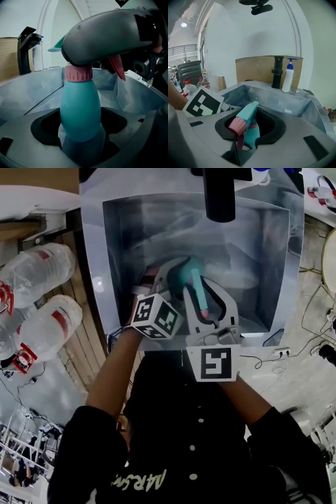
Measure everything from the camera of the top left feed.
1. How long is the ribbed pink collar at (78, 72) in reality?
2.6 centimetres
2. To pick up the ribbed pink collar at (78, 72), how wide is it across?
1.3 centimetres
